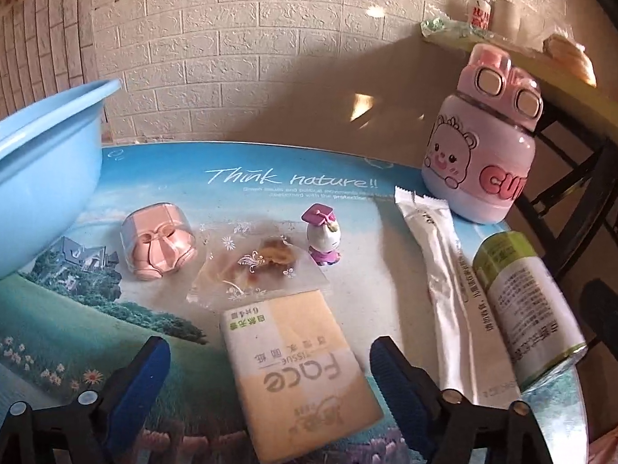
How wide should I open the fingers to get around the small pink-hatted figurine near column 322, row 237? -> 1.8 cm
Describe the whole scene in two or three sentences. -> A table with a printed landscape and the words "Think nature!!" holds a tissue pack, a long white packet, a can, a clear packet, a small figurine and a shiny pink item with a bow. A pink bottle with a cartoon bear stands at the back right, and part of a light blue basin is on the left. Dark gripper fingers reach in from the bottom, and a white brick-patterned wall is behind the table.
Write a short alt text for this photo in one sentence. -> Robot gripper fingers in front of a tissue pack and other small items on a nature-themed tabletop.
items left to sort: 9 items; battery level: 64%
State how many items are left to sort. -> 9 items
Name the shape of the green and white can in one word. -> Cylindrical
